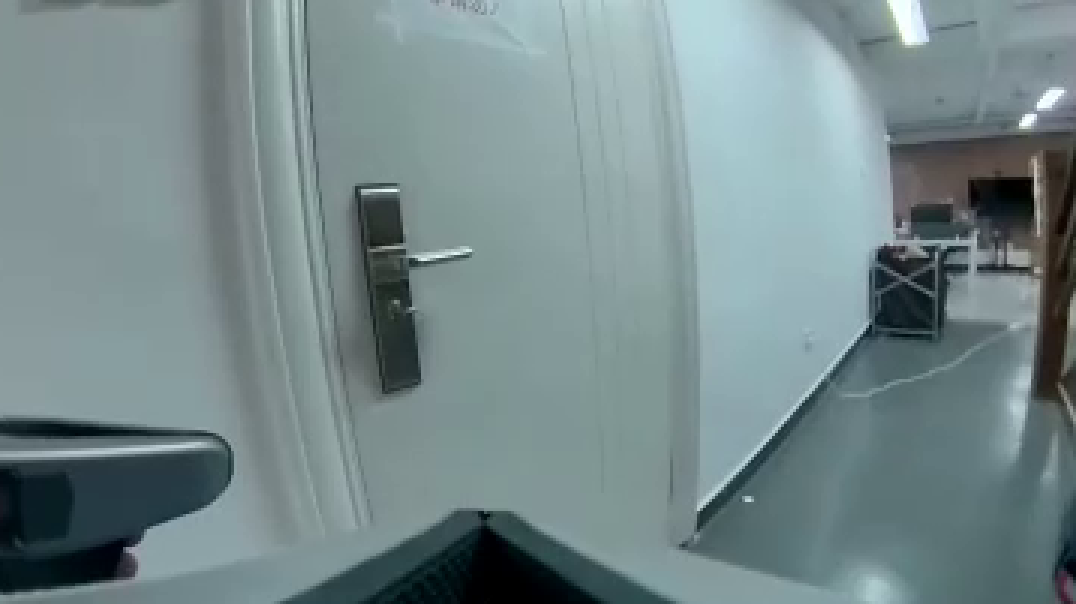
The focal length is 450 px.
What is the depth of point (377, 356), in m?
0.687
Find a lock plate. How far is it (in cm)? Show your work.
Position in the image: (392, 289)
Edges: (377, 184), (403, 390)
Span in the image = sqrt((403 - 377)**2 + (390 - 184)**2) = 208 px
Real span ~ 32.5 cm
Distance from the camera = focal length * real span / span in the image = 450 * 32.5 / 208 = 70.3 cm
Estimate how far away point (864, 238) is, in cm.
256.9
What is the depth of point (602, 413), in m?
0.996
